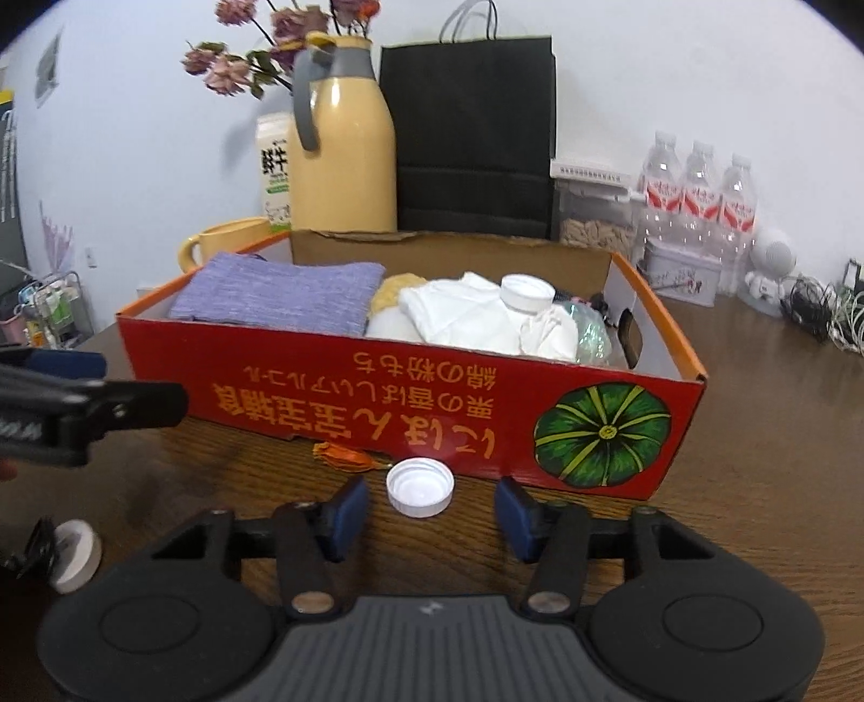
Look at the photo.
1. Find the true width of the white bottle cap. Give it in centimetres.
roughly 3.0 centimetres
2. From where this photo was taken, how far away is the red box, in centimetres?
roughly 17.4 centimetres
